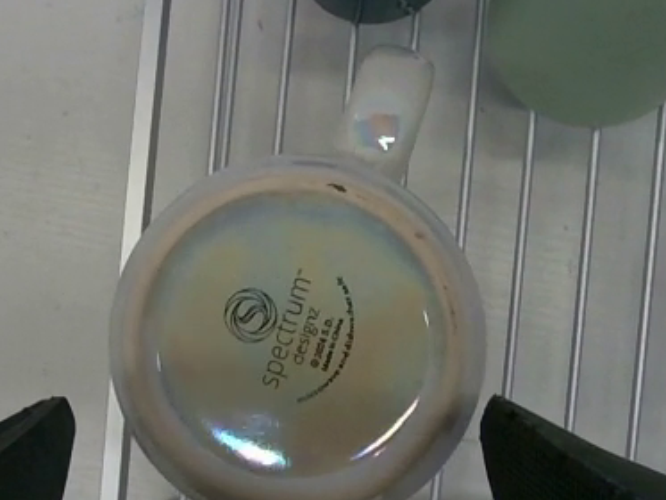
Tell me if pixel (461,493) is nearer to the camera than 70 centimetres. Format: JSON
Answer: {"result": true}
Where in the image do you see the upturned whitish cup, and how far from the camera (in cm)? Format: JSON
Answer: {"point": [297, 347], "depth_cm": 16}
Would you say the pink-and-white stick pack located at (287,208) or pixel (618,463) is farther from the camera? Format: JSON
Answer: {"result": null}
